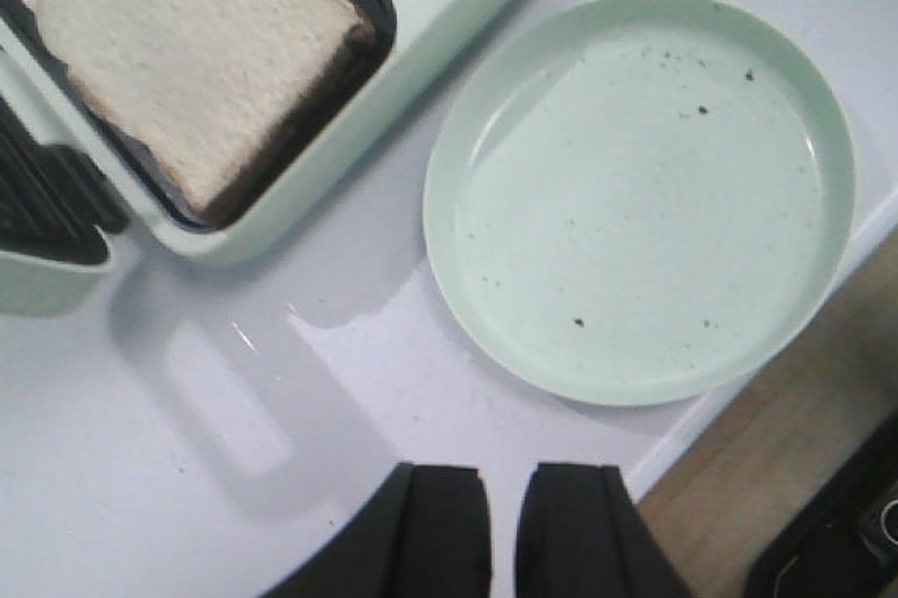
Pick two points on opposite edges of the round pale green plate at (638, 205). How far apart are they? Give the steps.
Physical size ≈ 18.3 cm
Edges: (426, 202), (853, 202)
Size in the image = 853 − 426 = 427 px
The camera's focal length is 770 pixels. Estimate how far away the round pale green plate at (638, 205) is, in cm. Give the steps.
Depth = focal length × physical size / size in the image = 770 × 18.3 / 427 = 33.0 cm
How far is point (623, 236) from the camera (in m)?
0.349
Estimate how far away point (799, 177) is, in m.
0.332
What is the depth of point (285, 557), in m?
0.370
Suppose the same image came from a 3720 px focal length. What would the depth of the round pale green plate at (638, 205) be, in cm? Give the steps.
Depth = focal length × physical size / size in the image = 3720 × 18.3 / 427 = 159.4 cm
